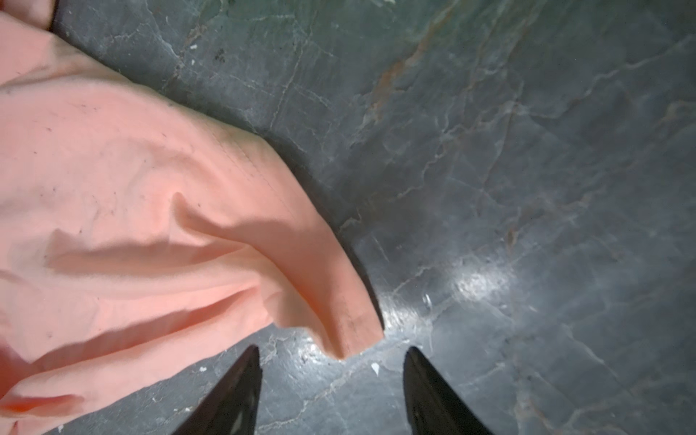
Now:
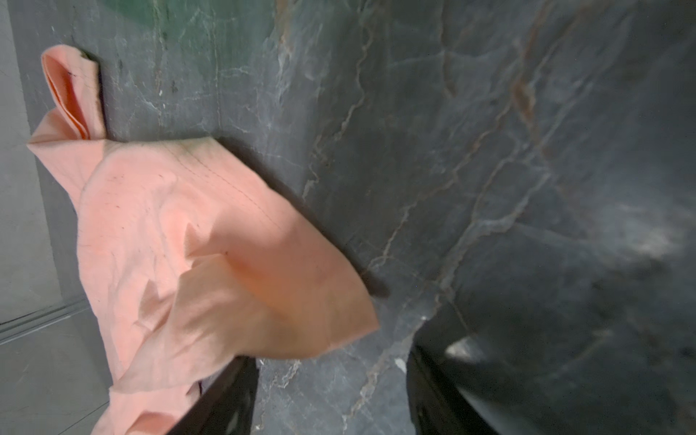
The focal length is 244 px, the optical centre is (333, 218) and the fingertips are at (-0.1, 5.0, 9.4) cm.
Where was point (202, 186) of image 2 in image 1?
[237, 178]
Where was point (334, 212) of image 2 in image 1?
[365, 249]
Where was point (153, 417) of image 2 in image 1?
[33, 401]
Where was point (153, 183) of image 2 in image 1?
[143, 135]
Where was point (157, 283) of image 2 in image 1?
[90, 240]
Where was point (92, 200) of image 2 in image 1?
[14, 109]
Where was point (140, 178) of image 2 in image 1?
[124, 122]
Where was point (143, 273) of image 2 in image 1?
[55, 220]
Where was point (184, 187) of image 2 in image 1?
[201, 164]
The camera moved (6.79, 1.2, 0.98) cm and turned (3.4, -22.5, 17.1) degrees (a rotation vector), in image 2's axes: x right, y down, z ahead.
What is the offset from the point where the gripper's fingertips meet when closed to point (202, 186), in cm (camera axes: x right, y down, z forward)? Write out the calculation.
Same point in image 1: (237, 178)
Lens distortion: small
Without the rotation = (237, 178) rotated by (-3.4, 22.5, -17.1) degrees = (332, 209)
Parallax in x = 332 − 202 = 130 px
Pixels from centre = 332 − 333 = -1 px
Depth = (focal length × move right − pixels from centre × move ahead) / parallax = (244 × 6.79 − (-1) × 0.98) / 130 = (1656.76 − (-0.98)) / 130 = 1657.74 / 130 = 12.8 cm
Right of the camera = (x − centre x) × depth / focal length = (202 − 333) × 12.8 / 244 = -6.9 cm
Down from the camera = (y − centre y) × depth / focal length = (186 − 218) × 12.8 / 244 = -1.7 cm
Offset = (right, down, depth) − fingertips = (-6.9, -1.7, 12.8) − (-0.1, 5.0, 9.4) = (-6.8, -6.7, 3.4) cm
Would closing now pinch that exact spot? no
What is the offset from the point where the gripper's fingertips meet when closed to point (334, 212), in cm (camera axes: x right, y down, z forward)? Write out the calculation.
Same point in image 1: (365, 249)
Lens distortion: small
Without the rotation = (365, 249) rotated by (-3.4, 22.5, -17.1) degrees = (485, 241)
Parallax in x = 485 − 334 = 151 px
Pixels from centre = 485 − 333 = 152 px
Depth = (focal length × move right − pixels from centre × move ahead) / parallax = (244 × 6.79 − 152 × 0.98) / 151 = (1656.76 − 148.96) / 151 = 1507.8 / 151 = 10.0 cm
Right of the camera = (x − centre x) × depth / focal length = (334 − 333) × 10.0 / 244 = 0.0 cm
Down from the camera = (y − centre y) × depth / focal length = (212 − 218) × 10.0 / 244 = -0.2 cm
Offset = (right, down, depth) − fingertips = (0.0, -0.2, 10.0) − (-0.1, 5.0, 9.4) = (0.1, -5.2, 0.6) cm
Would closing now pinch that exact spot? no
